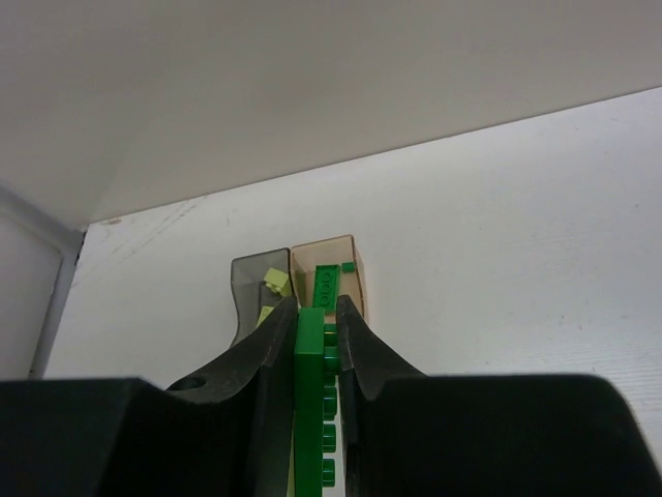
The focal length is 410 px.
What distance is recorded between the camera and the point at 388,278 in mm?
517

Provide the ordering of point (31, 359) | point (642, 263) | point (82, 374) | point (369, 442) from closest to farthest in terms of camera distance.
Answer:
point (369, 442), point (642, 263), point (82, 374), point (31, 359)

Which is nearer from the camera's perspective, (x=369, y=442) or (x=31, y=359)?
(x=369, y=442)

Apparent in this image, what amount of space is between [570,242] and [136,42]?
0.545 metres

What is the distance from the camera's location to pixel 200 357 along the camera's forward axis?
1.774ft

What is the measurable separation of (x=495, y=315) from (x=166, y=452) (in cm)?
46.4

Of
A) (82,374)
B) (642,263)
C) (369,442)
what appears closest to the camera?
(369,442)

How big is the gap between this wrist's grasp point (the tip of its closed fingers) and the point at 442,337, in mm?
347

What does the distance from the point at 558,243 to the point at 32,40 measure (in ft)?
2.090

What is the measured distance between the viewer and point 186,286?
1.984 ft

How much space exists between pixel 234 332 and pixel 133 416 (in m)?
0.532

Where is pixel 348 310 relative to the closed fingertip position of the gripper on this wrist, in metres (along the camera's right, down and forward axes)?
(0.010, -0.001, -0.024)

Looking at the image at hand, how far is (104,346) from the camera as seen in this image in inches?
23.48

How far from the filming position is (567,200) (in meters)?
0.494

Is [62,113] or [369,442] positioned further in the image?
[62,113]

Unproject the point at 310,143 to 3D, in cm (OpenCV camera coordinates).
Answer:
(-3.2, -15.8, 59.7)

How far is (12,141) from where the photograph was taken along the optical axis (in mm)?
571

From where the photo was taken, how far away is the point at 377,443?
0.044 metres

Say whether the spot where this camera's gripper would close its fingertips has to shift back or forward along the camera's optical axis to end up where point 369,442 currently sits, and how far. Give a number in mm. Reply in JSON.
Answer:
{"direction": "back", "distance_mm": 99}

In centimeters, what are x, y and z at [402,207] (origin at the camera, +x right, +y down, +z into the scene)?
(9.5, -6.0, 55.9)

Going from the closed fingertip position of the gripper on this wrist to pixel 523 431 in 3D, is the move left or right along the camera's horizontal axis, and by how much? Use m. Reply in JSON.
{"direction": "right", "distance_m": 0.020}

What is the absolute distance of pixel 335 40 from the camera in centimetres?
46.3

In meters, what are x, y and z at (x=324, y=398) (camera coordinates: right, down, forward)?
(-0.002, 0.042, 0.116)

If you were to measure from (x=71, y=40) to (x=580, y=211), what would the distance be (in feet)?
2.020

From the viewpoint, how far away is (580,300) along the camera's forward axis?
0.436 m

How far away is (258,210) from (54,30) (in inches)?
12.69

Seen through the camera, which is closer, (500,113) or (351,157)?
(500,113)
